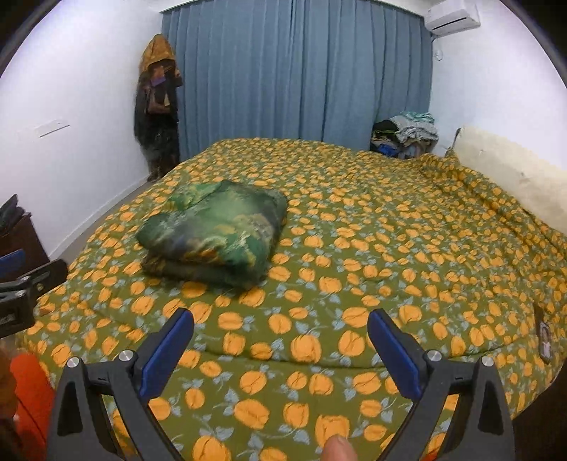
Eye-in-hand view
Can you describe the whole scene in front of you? I'm looking at a bedroom with a large bed covered in a green cloth with an orange and yellow leafy pattern. A dark green camouflage-like bundle lies on the bed, and there is a pile of folded cloth near its far edge. Behind it are long blue-grey curtains, with clothing hanging by the white wall on the left and an air conditioner up on the right.
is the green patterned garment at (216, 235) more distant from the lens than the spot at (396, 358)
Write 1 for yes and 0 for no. 1
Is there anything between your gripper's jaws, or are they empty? Nothing, they look empty.
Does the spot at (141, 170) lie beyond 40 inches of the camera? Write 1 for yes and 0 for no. 1
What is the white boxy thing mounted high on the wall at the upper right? It is a wall-mounted air conditioner unit.
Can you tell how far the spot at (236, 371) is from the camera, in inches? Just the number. 10.5
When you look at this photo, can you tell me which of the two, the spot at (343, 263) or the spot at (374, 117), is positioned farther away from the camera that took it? spot at (374, 117)
